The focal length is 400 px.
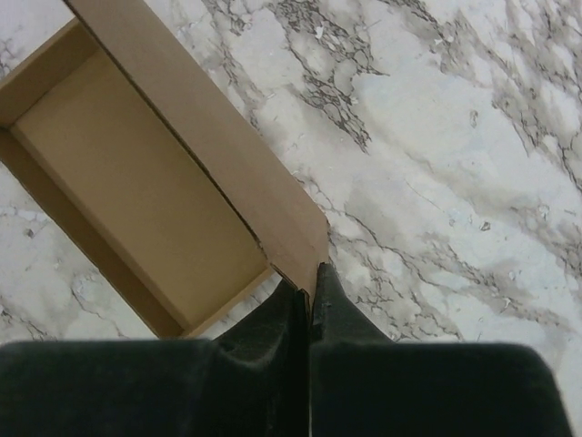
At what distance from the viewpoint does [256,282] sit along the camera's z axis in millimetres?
273

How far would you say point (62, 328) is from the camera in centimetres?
29.5

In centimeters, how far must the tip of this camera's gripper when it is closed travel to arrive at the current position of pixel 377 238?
14.2

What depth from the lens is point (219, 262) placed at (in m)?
0.29

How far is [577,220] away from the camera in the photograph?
0.891ft

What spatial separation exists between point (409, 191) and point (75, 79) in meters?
0.25

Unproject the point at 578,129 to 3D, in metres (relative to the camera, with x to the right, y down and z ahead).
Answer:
(0.213, -0.066, 0.271)

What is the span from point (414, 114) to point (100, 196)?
0.23 m

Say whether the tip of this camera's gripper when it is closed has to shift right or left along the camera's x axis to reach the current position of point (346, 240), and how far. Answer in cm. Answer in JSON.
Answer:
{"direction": "right", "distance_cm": 3.1}

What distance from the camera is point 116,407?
0.03 m

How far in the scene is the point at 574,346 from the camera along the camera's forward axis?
0.27m

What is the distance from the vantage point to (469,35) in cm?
27.6

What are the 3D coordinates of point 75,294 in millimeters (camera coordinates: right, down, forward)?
(-152, 54, 295)

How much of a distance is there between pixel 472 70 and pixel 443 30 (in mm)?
36

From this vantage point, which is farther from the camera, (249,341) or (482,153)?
(482,153)

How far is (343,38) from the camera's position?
0.924 feet

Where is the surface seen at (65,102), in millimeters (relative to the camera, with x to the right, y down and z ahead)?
(-158, -81, 292)

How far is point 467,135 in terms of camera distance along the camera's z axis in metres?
0.28

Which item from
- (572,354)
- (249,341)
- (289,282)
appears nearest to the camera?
(249,341)

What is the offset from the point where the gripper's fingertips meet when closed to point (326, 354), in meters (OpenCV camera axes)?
(-0.007, -0.008, -0.116)

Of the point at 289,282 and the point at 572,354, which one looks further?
the point at 572,354

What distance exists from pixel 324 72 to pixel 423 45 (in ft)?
0.24

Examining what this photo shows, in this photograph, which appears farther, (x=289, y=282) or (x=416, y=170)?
(x=416, y=170)

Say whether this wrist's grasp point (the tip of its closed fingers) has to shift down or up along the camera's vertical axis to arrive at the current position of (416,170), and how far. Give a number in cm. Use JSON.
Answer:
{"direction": "up", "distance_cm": 5.4}

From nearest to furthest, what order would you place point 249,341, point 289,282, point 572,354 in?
point 249,341 → point 289,282 → point 572,354

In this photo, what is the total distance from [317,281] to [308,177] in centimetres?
17.2

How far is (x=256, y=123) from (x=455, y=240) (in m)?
0.17
